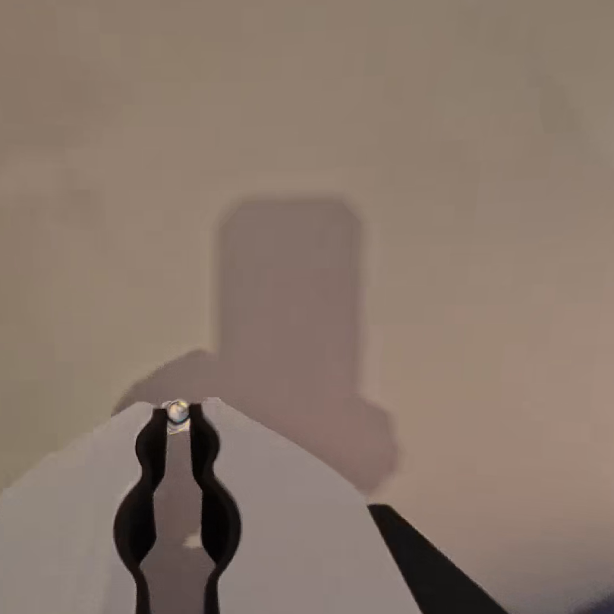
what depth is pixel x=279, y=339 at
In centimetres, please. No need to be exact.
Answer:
22cm or so.
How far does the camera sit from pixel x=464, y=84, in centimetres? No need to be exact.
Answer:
Maybe 24cm.
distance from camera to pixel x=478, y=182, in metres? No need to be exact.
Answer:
0.24m, roughly.
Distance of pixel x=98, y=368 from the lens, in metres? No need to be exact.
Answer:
Roughly 0.21m.
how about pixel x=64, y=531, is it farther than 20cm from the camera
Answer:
nope
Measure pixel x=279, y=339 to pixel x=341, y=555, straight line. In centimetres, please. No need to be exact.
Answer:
Approximately 14cm.
